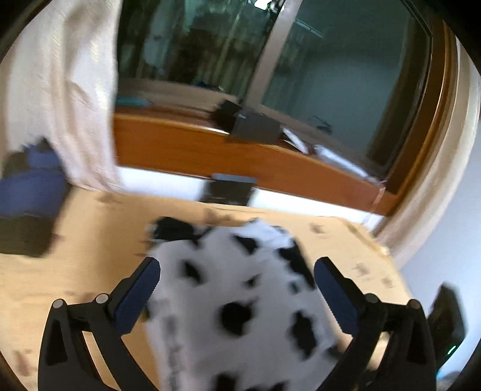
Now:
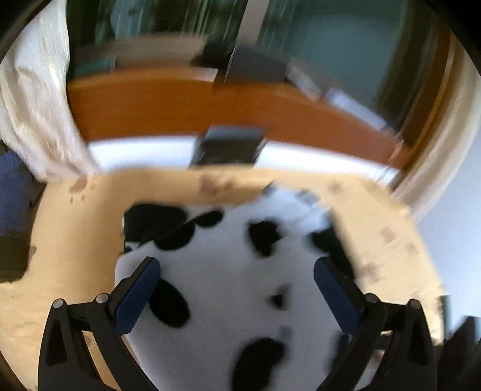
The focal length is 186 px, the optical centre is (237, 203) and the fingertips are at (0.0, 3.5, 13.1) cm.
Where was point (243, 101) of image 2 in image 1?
[244, 153]
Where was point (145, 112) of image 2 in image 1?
[170, 151]
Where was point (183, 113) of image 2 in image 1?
[198, 158]
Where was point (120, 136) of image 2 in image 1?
[147, 166]
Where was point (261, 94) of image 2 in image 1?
[258, 149]
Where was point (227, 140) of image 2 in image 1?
[229, 185]
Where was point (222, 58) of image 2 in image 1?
[230, 117]
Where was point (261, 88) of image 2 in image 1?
[259, 145]
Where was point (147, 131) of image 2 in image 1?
[169, 167]
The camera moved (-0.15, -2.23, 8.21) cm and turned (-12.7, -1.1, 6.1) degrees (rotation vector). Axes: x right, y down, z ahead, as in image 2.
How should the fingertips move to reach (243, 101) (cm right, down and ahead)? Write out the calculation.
Match in image 1: (244, 153)
Lens distortion: too large to triangulate
Estimated depth ≈ 25.5 cm
Right of the camera ≈ 0.9 cm
Down from the camera ≈ -15.7 cm
Offset = (right, down, depth) − fingertips = (0.9, -15.7, 25.5) − (0.0, 3.5, 13.1) = (0.9, -19.2, 12.4) cm
Would closing now pinch that exact spot? no
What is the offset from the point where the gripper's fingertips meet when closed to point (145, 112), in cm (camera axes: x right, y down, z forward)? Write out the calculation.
Match in image 1: (170, 151)
Lens distortion: too large to triangulate
Estimated depth ≈ 23.0 cm
Right of the camera ≈ -13.7 cm
Down from the camera ≈ -13.7 cm
Offset = (right, down, depth) − fingertips = (-13.7, -13.7, 23.0) − (0.0, 3.5, 13.1) = (-13.7, -17.2, 9.9) cm
Would closing now pinch that exact spot? no
